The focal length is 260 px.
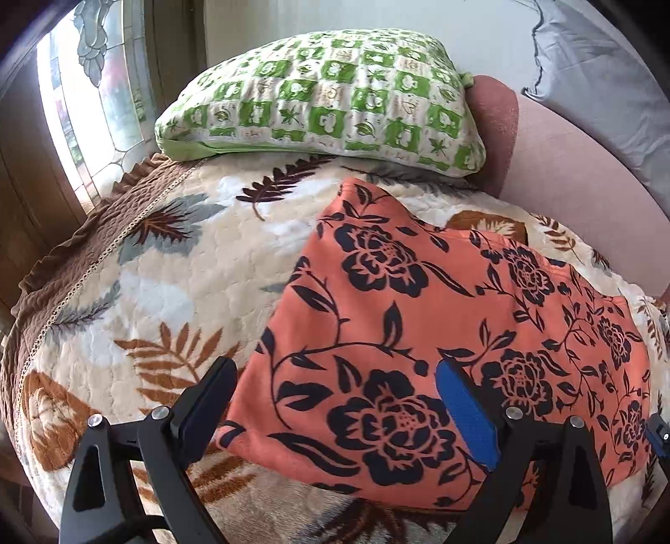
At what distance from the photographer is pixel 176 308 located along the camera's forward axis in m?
0.189

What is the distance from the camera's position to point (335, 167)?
31.3 cm

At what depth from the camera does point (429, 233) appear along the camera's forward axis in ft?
0.784

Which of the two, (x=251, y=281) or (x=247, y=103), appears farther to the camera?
(x=247, y=103)

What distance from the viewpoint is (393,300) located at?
171 mm

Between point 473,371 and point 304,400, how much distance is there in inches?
4.50

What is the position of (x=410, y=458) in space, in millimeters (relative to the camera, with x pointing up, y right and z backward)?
(-93, 42, -112)

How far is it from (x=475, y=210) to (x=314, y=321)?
0.936 feet

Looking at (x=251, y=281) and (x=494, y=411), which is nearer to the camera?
(x=494, y=411)

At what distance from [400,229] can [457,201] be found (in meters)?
0.157

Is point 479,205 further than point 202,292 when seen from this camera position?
Yes

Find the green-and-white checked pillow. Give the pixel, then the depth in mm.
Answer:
(327, 100), 251 mm

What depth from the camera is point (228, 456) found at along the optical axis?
122 mm

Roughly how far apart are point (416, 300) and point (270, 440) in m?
0.130

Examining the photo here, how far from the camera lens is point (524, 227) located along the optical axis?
303mm

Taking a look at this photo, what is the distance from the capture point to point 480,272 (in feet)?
0.672

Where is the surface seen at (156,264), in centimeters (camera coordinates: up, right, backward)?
(2.4, -18.3, -21.7)

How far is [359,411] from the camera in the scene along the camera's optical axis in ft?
0.421
